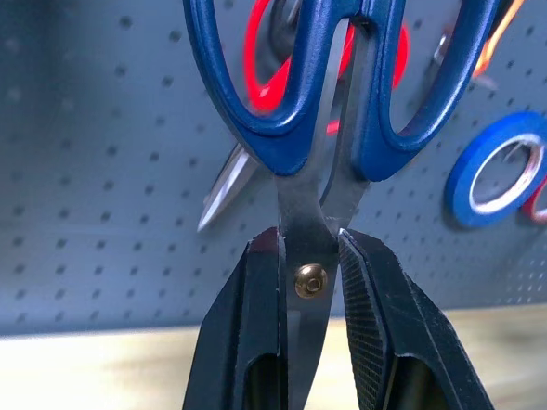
I'm trying to figure out if the spot at pixel (x=514, y=293) or the spot at pixel (x=345, y=6) is closer to the camera. Which?
=> The spot at pixel (x=345, y=6).
The spot at pixel (x=411, y=60) nearer to the lens than the spot at pixel (x=274, y=247)? Yes or no?
=> No.
What's the difference between how far the spot at pixel (x=92, y=301) is and how far the spot at pixel (x=302, y=256) is from the camera in cm? A rough figure will do. Don't use digits.
=> Eighteen centimetres.
What's the camera depth reading for the spot at pixel (x=423, y=18) in cm? A rough figure will do. Don't use digits.
=> Twenty-four centimetres.
What is the true 3D distance from the spot at pixel (x=514, y=293) to the spot at pixel (x=411, y=60) in cm? A rough figure will do. Don't use digits.
=> Forty-one centimetres.
What's the straight distance from the spot at pixel (x=345, y=6) over to the spot at pixel (x=92, y=301) in cm? A rough figure will do. Don't use digits.
=> Twenty-eight centimetres.
